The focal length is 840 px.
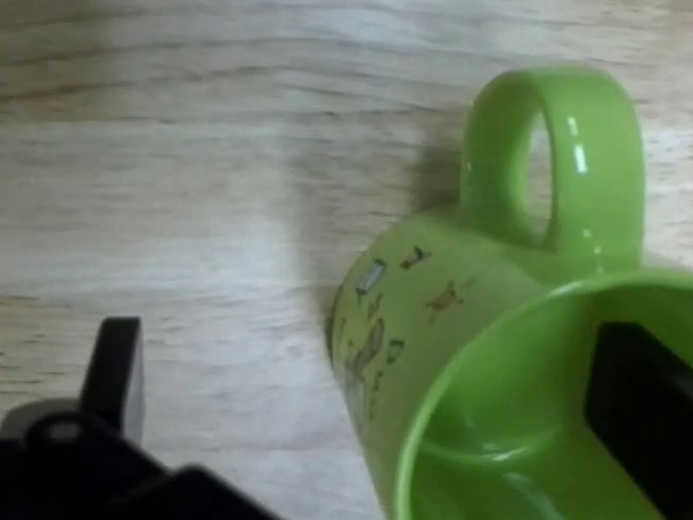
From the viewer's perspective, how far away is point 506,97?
19.2 centimetres

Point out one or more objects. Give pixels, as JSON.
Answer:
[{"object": "cartoon-printed lime-green mug", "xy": [507, 349]}]

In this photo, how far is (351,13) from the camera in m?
0.23

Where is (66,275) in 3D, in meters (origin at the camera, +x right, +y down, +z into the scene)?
(-0.082, 0.005, 0.236)

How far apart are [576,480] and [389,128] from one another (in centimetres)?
10.9

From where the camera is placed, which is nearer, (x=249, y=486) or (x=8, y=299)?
(x=8, y=299)

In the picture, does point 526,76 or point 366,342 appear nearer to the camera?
point 526,76

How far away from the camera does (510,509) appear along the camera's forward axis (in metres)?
0.23

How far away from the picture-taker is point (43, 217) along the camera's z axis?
0.23 meters

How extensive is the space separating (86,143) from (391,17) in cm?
9.2

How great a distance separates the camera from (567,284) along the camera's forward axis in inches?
6.17

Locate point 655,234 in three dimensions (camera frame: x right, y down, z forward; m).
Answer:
(0.088, -0.008, 0.259)

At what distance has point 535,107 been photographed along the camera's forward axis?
0.594 ft

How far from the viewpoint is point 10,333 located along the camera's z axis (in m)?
0.24

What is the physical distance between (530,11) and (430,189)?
2.16 inches

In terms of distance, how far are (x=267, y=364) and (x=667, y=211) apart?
0.405 feet

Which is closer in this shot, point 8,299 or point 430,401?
point 430,401

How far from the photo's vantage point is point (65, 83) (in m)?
0.22
